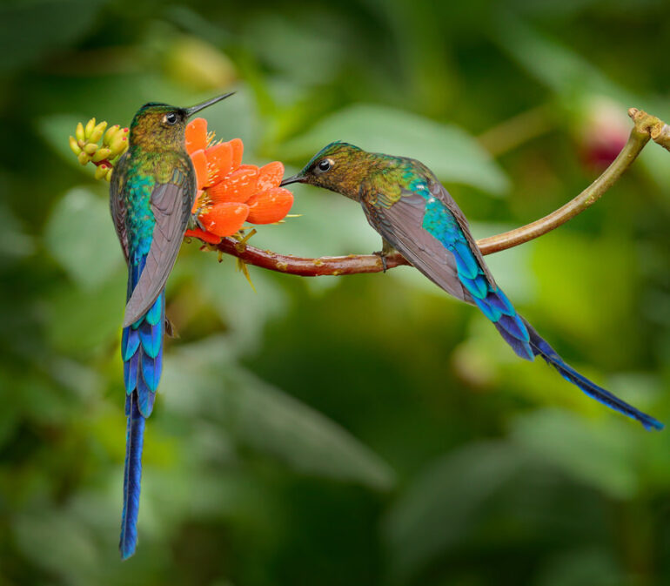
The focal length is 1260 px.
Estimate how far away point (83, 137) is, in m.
0.47
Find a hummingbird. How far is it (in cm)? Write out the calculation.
Pixel: (148, 263)
Edges: (123, 555), (162, 106)
Size in the image = sqrt((162 - 123)^2 + (555 - 106)^2) = 451 px
Physical size: about 16.7 cm
Depth = focal length * physical size / size in the image = 1260 * 16.7 / 451 = 46.7 cm
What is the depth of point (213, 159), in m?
0.51
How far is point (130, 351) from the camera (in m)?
0.45
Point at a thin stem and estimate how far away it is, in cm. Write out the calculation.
Pixel: (486, 244)
Edges: (211, 247), (667, 146)
Size in the image = sqrt((667 - 211)^2 + (247 - 146)^2) = 467 px
Physical size: about 18.1 cm
Depth = focal length * physical size / size in the image = 1260 * 18.1 / 467 = 48.8 cm
